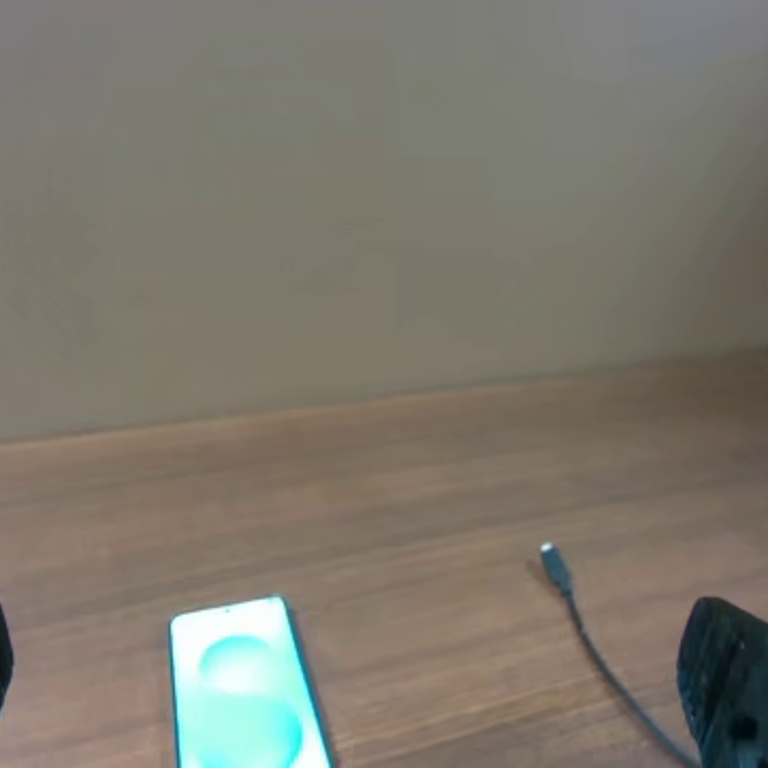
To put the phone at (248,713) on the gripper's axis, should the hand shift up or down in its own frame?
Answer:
Down.
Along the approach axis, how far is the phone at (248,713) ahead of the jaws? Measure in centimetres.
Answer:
Roughly 16.5 centimetres.
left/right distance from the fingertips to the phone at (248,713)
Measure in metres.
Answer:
Left by 0.053 metres.
